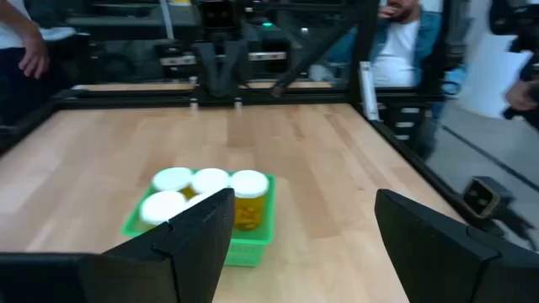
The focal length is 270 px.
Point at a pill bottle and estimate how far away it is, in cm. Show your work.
Position in the image: (249, 183)
Edge pixels: (249, 170), (249, 230)
Size in pixels = 230 - 170 = 60 px
Actual size ≈ 7.4 cm
Distance from the camera = focal length × actual size / size in pixels = 270 × 7.4 / 60 = 33.3 cm
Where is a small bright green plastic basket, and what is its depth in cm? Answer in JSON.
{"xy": [249, 242], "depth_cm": 26.9}
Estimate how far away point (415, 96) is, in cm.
78.3
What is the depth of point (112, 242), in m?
0.324
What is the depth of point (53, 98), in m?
0.630
